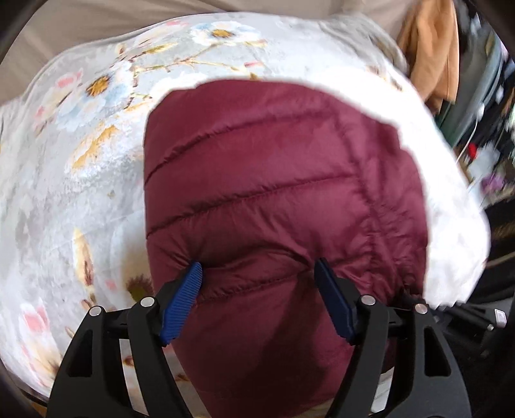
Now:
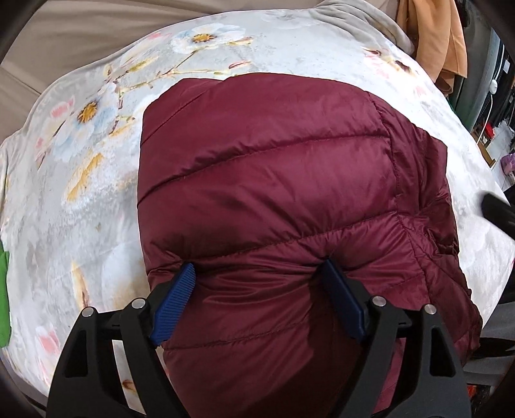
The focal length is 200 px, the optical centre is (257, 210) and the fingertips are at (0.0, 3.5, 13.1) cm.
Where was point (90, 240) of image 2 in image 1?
[100, 207]
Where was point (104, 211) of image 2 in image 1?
[119, 179]
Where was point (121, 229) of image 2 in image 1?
[138, 196]
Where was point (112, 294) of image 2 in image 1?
[123, 261]
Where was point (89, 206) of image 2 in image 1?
[100, 174]
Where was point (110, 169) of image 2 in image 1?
[126, 141]
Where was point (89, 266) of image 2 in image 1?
[96, 233]
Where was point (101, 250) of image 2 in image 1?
[113, 217]
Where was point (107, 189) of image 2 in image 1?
[122, 159]
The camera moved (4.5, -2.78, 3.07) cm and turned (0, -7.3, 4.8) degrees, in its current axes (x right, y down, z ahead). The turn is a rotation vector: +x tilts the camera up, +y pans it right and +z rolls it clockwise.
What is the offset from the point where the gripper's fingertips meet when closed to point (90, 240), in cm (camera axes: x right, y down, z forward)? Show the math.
In image 1: (100, 207)
Lens distortion: too large to triangulate
Estimated depth ≈ 19.5 cm
Right of the camera ≈ -22.2 cm
Down from the camera ≈ 4.1 cm
From the fingertips = (right, down, depth) - fingertips = (-22.2, 4.1, 19.5) - (0.0, 3.5, 13.1) = (-22.2, 0.6, 6.4) cm
Between the fingers? no
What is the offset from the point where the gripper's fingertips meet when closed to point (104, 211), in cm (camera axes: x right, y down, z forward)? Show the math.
In image 1: (119, 179)
Lens distortion: too large to triangulate
Estimated depth ≈ 20.9 cm
Right of the camera ≈ -20.3 cm
Down from the camera ≈ 0.2 cm
From the fingertips = (right, down, depth) - fingertips = (-20.3, 0.2, 20.9) - (0.0, 3.5, 13.1) = (-20.3, -3.3, 7.8) cm
Between the fingers? no
